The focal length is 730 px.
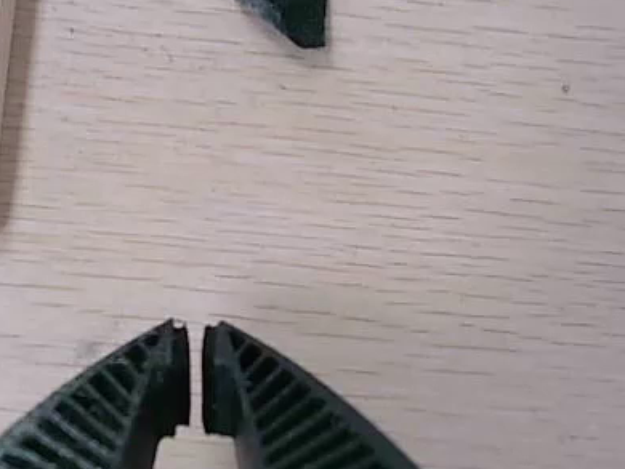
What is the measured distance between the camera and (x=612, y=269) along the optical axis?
150mm

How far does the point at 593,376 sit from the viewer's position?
0.148m

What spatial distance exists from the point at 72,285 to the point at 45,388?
0.020 m

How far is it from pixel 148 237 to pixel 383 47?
60mm

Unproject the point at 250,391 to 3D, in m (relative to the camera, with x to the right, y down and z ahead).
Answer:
(-0.009, 0.024, 0.109)

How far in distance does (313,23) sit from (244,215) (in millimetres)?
41

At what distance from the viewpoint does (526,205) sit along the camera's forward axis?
0.490ft

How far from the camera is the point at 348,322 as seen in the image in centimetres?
14.3

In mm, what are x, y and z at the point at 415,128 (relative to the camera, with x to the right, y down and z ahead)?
(20, -21, 148)

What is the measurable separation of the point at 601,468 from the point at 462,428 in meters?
0.028

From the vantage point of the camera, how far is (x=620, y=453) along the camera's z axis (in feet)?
0.485

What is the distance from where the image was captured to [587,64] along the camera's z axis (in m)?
0.153

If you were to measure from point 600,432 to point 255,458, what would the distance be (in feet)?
0.269

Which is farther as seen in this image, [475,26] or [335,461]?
[475,26]

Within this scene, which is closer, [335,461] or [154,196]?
[335,461]

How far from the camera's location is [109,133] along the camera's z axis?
0.460 feet

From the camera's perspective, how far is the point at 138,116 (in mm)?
141

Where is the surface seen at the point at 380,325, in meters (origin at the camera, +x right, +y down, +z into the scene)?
(0.013, 0.018, 0.144)

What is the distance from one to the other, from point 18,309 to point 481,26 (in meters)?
0.107

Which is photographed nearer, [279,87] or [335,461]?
[335,461]

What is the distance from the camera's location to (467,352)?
146mm
